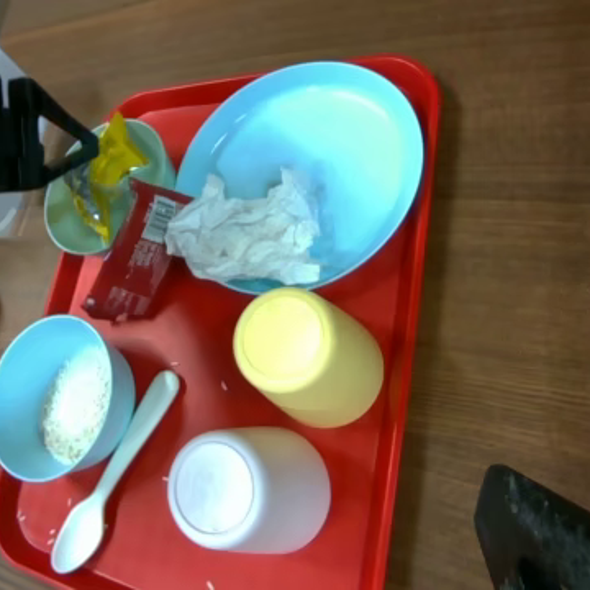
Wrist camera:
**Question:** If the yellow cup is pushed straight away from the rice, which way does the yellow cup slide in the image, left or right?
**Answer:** Right.

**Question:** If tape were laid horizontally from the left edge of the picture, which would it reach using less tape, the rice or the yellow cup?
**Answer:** The rice.

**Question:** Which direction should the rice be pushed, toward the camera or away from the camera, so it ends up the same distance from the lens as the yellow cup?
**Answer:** Toward the camera.

